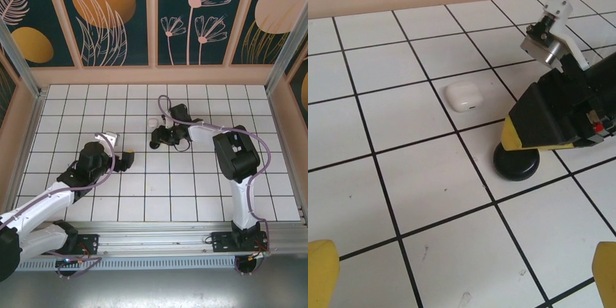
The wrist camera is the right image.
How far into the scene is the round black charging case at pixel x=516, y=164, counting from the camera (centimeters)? About 28.8 cm
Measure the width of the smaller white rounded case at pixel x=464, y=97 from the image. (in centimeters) About 4.5 cm
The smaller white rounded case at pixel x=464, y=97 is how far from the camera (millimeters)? About 348 mm
